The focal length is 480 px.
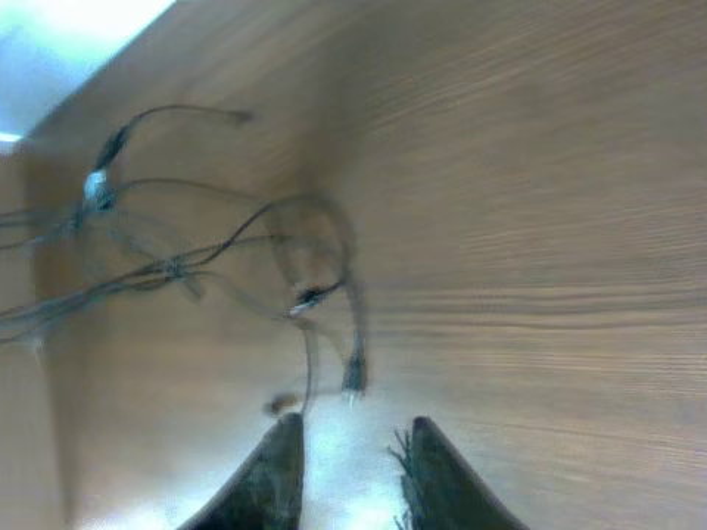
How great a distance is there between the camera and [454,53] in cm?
36.0

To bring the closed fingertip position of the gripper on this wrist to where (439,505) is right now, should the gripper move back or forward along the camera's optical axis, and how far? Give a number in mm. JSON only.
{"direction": "back", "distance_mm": 32}

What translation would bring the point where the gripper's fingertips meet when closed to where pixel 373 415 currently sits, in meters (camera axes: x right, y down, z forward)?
(0.017, 0.103, 0.341)

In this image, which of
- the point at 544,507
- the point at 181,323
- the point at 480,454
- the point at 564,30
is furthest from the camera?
the point at 181,323

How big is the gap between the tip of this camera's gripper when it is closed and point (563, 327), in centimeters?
26.8

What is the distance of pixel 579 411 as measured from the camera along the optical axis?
0.32m

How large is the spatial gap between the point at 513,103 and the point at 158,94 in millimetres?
496

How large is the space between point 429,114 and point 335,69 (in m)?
0.11

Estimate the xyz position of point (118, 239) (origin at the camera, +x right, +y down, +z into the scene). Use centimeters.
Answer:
(-36.2, -4.0, 74.1)

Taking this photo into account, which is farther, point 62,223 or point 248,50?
point 62,223

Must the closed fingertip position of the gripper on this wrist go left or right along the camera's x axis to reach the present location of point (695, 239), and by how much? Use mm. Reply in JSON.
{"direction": "right", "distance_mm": 196}

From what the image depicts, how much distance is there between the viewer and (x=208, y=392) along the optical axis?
0.61 m

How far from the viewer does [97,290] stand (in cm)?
80.3

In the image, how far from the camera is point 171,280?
64.6cm

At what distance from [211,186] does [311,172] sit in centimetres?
16.9

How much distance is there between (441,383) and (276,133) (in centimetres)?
29.6

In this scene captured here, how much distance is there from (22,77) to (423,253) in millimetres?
725

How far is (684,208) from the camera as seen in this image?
0.896 feet

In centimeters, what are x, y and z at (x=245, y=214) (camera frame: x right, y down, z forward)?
(-12.0, -5.7, 53.5)

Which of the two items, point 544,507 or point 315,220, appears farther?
point 315,220

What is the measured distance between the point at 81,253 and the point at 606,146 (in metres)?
0.83

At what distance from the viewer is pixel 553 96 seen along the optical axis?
0.32 m

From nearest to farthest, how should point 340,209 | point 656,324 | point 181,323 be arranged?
1. point 656,324
2. point 340,209
3. point 181,323

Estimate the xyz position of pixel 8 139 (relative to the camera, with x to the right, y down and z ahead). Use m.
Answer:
(-0.710, -0.259, 0.985)

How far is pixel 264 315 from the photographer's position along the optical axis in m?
0.53

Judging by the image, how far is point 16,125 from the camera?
0.92m

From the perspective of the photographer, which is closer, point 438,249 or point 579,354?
point 579,354
